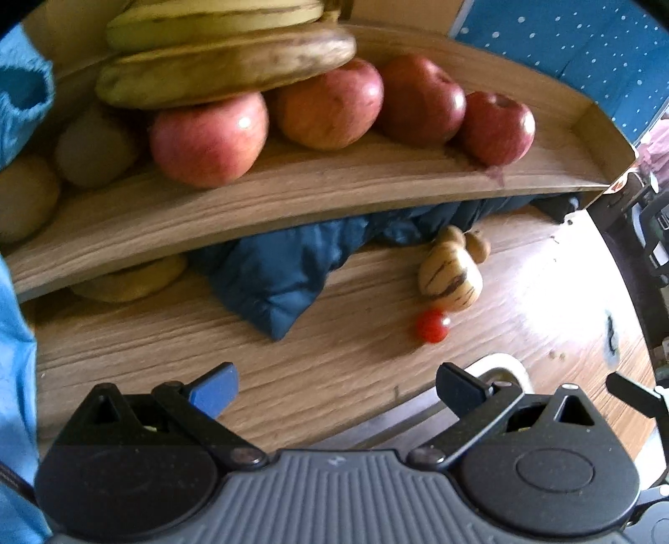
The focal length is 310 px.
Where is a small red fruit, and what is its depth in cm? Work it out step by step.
Position in the image: (433, 324)
Edge pixels: (431, 342), (434, 308)
Apparent size = √((434 − 431)² + (342 − 308)²) = 34 px
Real size ≈ 2.5 cm
Distance from the camera = focal length × real size ÷ apparent size = 310 × 2.5 ÷ 34 = 22.8 cm
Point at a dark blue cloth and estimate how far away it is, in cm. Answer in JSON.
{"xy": [270, 276], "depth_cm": 18.5}
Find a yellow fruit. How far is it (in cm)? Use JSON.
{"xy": [266, 59], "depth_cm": 9.8}
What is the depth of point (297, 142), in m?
0.18
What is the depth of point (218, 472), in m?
0.05
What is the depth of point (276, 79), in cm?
10.9
